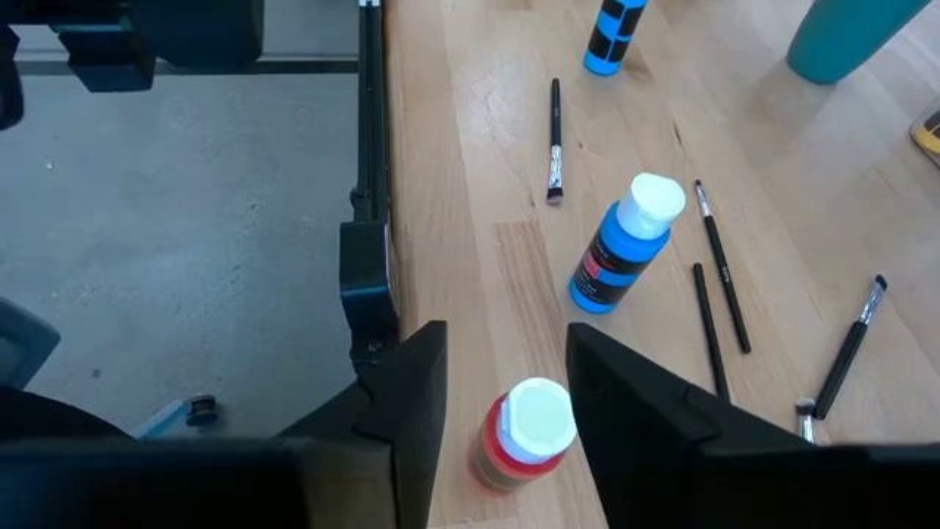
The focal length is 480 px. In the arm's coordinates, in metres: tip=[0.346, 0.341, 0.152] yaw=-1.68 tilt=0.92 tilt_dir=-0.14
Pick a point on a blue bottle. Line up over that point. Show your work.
Blue bottle: at (632, 237)
Where the gripper would land: (484, 434)
Error right in the image ≈ 0.074 m
Error up in the image ≈ 0.096 m
Image right, in the arm's axes = (cos(yaw), sin(yaw)) = (cos(-1.68), sin(-1.68)) = (-0.109, -0.994)
Image up, in the arm's axes = (-sin(yaw), cos(yaw)) = (0.994, -0.109)
Move = error right × image right + error up × image up = 0.074 × (-0.109, -0.994) + 0.096 × (0.994, -0.109) = (0.087, -0.084) m
Goal = tip + move = (0.346, 0.341) + (0.087, -0.084) = (0.433, 0.257) m
Length of the move = √(0.087² + (-0.084)²) = 0.121 m
Lined up before moving (within 0.02 m)? 0.121 ≥ 0.02, so no
